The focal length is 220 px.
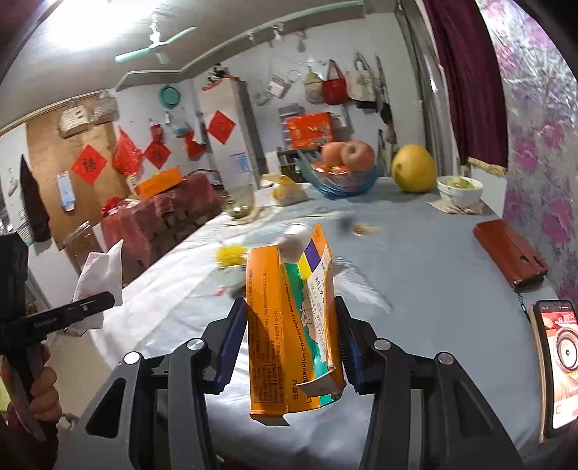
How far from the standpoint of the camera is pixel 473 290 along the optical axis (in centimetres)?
20.0

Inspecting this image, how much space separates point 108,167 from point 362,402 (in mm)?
2695

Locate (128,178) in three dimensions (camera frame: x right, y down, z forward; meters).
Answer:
(-1.591, -0.668, 1.681)

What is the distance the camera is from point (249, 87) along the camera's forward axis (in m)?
2.203

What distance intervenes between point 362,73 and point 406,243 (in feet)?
7.395

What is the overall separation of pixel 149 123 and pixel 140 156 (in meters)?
0.489

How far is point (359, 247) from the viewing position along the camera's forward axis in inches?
13.68

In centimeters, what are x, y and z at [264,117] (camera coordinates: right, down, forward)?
(-32.6, -156.6, 237.2)

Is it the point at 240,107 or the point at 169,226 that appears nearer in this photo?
the point at 169,226

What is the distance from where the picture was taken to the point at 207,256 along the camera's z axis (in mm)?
443

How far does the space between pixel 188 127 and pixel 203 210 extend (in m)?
1.643

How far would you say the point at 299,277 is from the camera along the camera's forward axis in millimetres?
136

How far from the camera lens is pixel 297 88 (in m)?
2.053

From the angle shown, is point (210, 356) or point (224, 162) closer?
point (210, 356)

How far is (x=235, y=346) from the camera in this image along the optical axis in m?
0.088

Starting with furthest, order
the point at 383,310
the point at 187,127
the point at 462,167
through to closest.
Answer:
the point at 187,127
the point at 462,167
the point at 383,310

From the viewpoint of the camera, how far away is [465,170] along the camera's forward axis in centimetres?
77.5
